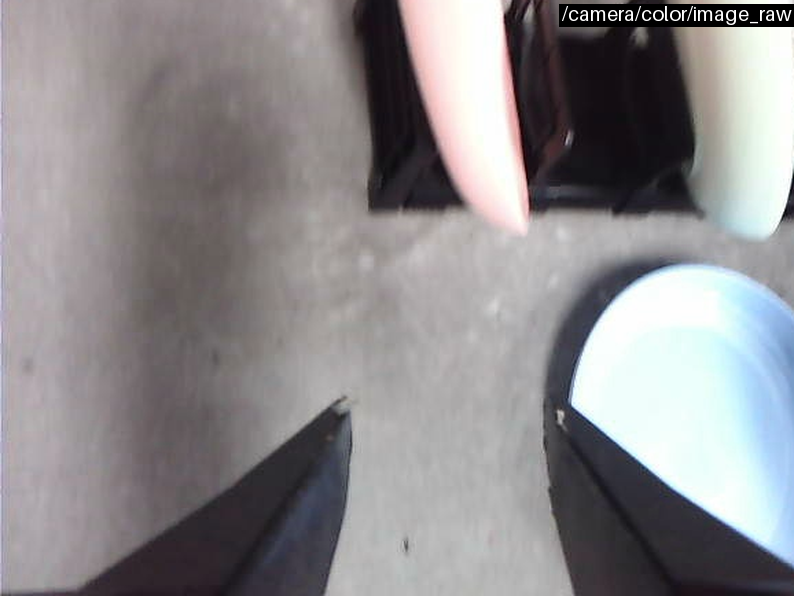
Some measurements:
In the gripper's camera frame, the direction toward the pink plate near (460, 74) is up.
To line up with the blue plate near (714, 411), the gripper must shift right.
